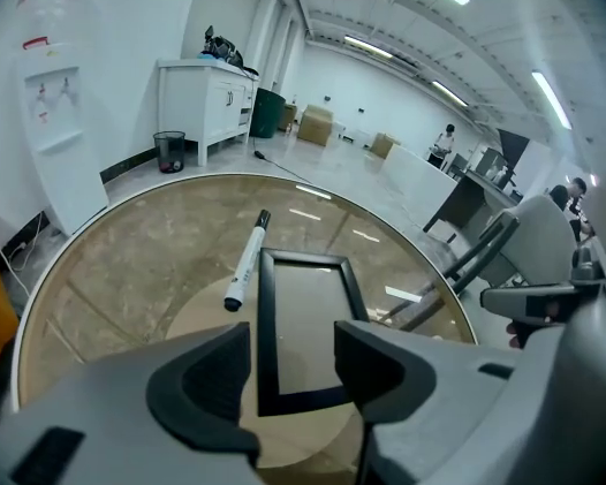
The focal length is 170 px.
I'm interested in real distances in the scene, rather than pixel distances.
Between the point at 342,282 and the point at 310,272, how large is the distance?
0.127 feet

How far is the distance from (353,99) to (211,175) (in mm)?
5913

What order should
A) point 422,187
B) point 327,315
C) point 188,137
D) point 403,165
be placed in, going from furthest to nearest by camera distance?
point 403,165 > point 422,187 > point 188,137 > point 327,315

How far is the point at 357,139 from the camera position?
4.918 meters

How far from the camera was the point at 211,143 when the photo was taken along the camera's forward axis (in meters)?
1.197

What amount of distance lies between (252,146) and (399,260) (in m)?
2.094

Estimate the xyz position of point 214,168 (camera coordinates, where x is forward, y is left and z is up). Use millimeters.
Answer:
(1240, 703, 595)

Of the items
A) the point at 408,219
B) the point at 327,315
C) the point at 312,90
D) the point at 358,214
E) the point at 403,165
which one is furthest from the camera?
the point at 312,90

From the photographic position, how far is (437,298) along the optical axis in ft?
0.925

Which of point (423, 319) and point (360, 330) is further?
point (423, 319)

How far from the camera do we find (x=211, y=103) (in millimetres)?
951

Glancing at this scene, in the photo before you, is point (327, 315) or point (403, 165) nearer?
point (327, 315)

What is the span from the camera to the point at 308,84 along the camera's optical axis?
4066 millimetres

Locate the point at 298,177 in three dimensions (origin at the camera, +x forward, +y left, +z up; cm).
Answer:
(154.8, 3.4, 59.6)

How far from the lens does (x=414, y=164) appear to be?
2.337 meters

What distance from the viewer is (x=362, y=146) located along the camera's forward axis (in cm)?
497.4

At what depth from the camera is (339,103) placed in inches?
170.92

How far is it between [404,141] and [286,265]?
246.29 inches

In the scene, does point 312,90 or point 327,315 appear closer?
point 327,315

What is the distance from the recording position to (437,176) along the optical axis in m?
2.051

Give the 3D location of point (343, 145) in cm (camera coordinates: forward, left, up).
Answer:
(390.1, -101.7, 236.4)

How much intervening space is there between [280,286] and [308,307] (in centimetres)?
3.4

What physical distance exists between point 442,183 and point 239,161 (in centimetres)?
267.9
